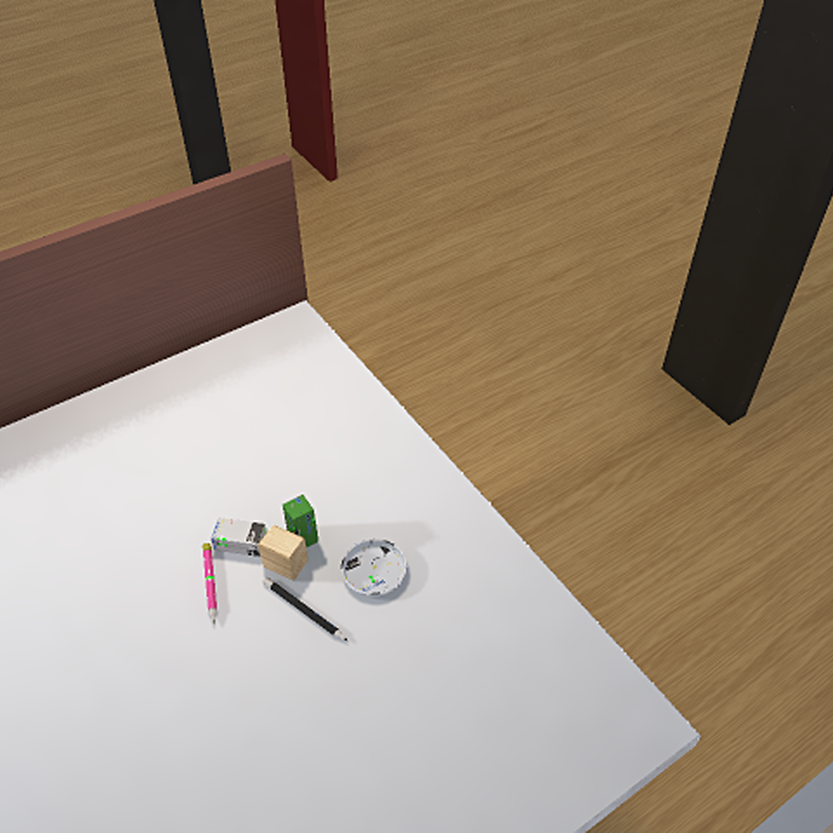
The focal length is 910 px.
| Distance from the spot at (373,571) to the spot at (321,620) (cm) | 9.2 centimeters |
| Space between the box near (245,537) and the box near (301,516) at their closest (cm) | 2.6 centimeters |
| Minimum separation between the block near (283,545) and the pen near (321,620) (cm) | 1.2 centimeters |
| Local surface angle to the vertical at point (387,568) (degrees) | 90 degrees |
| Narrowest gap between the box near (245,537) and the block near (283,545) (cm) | 1.2 centimeters |
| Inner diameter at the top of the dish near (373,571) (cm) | 7.5 centimeters |
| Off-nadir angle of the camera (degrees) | 42 degrees |
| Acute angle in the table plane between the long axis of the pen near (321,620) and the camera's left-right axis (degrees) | 38 degrees |
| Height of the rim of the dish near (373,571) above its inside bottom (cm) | 1.0 centimeters |
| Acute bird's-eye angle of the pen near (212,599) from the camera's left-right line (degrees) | 77 degrees |
